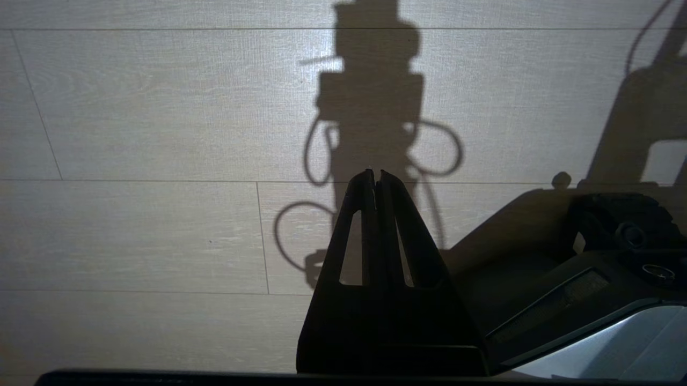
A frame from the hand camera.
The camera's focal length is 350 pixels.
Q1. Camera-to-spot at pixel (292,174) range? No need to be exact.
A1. 48 cm

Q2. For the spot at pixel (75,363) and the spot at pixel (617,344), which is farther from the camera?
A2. the spot at pixel (75,363)

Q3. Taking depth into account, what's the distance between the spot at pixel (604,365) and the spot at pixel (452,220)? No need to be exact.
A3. 25 cm

